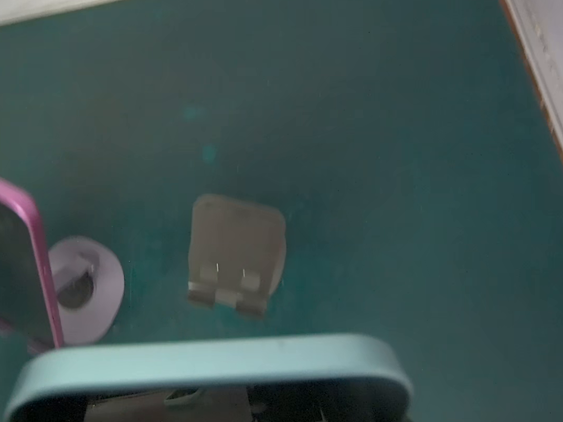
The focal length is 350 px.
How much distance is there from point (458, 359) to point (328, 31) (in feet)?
0.956

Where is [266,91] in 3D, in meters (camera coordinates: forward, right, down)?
(0.341, -0.016, -0.108)

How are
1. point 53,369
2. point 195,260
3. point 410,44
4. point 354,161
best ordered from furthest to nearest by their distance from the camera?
1. point 410,44
2. point 354,161
3. point 195,260
4. point 53,369

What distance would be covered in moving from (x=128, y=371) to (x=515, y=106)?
39.6 cm

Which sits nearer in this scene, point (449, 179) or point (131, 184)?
point (131, 184)

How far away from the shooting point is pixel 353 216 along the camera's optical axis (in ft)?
1.077

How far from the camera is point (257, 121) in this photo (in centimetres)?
33.5

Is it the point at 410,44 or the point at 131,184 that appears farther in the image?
the point at 410,44

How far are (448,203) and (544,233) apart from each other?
0.076 meters

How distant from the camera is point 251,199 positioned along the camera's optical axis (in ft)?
1.056

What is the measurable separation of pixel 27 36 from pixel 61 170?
0.152m

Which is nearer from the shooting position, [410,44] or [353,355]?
[353,355]

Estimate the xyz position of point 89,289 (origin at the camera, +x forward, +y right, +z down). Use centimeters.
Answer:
(28.8, -16.9, 6.6)

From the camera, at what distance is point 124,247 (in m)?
0.302

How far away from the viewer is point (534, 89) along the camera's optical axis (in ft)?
1.194

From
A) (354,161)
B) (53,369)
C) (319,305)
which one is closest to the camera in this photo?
(53,369)

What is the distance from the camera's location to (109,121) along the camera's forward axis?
32.1 cm

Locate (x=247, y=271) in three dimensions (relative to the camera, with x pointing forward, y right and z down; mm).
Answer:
(246, -25, 39)

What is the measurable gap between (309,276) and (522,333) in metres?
0.166

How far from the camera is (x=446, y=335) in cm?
31.9

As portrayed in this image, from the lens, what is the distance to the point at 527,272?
334mm

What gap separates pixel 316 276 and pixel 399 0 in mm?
266

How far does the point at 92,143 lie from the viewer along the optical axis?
315mm
